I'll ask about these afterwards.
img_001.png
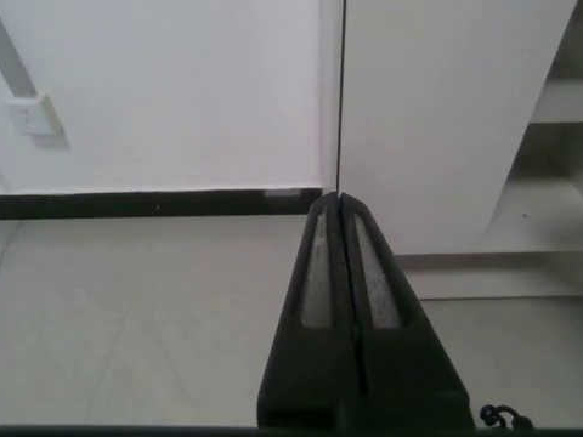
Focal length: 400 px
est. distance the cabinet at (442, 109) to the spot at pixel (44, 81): 763 millimetres.
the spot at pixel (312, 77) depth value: 791 millimetres.
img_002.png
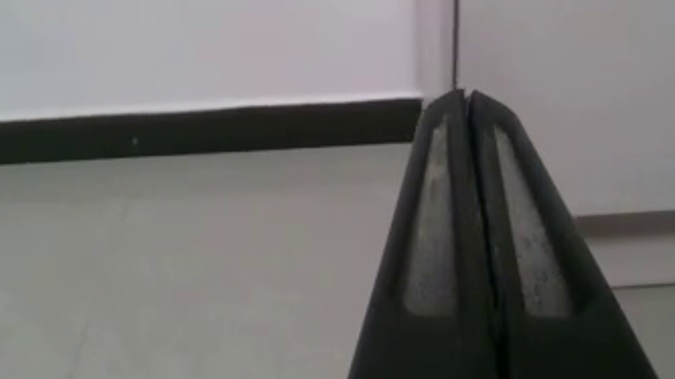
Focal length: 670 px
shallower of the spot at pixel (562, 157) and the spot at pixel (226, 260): The spot at pixel (562, 157).
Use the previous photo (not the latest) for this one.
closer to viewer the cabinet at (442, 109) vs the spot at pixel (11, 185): The cabinet at (442, 109).
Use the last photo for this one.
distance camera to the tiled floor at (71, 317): 820 millimetres.
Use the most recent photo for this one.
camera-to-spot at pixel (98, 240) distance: 887 millimetres.
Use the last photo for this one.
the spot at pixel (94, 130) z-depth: 938 millimetres.
